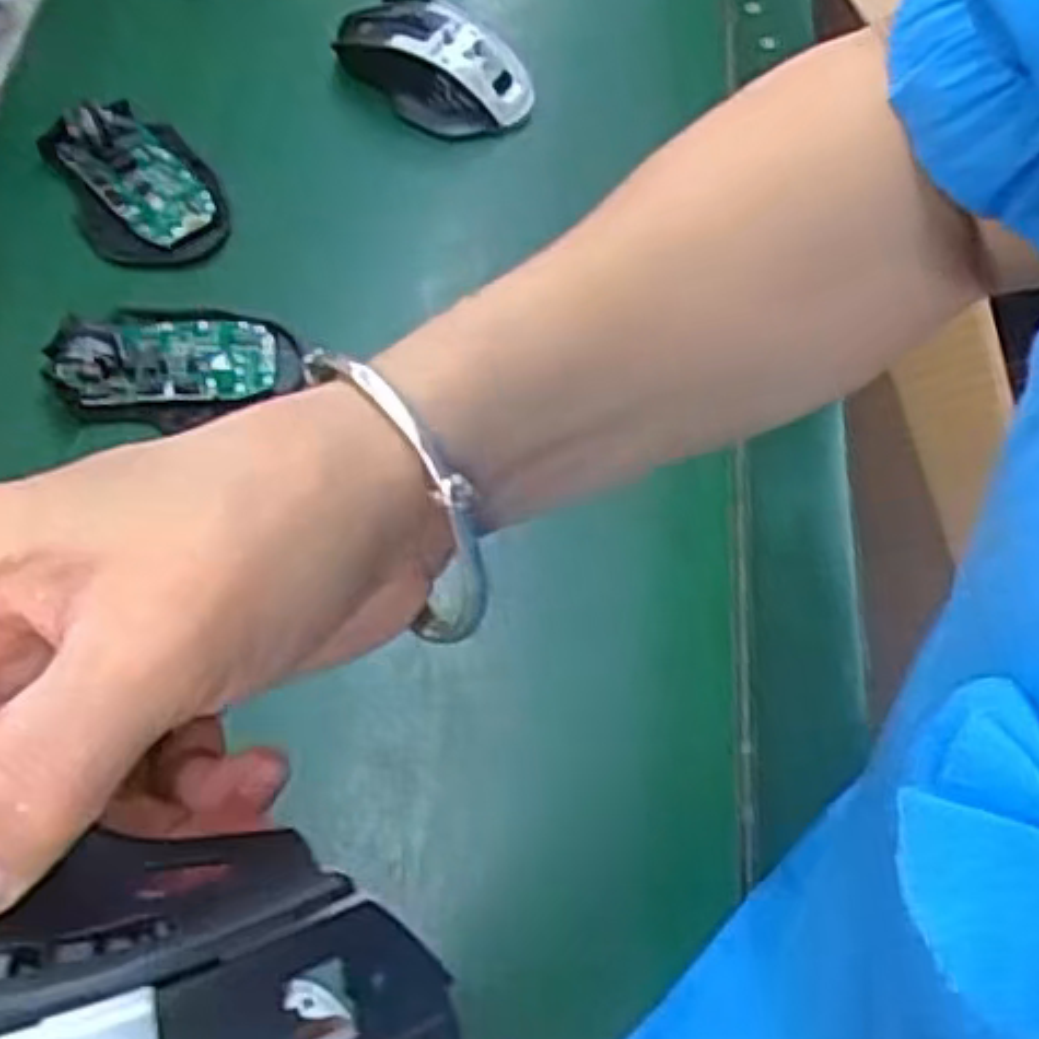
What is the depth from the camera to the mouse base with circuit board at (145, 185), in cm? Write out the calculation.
Opposite edges: (92, 101), (182, 267)
Actual size across the view ≈ 9.7 cm
Apparent size = √((182 - 92)² + (267 - 101)²) = 189 px
Focal length ≈ 1310 px
Depth = focal length · actual size / apparent size = 1310 · 9.7 / 189 = 67.2 cm
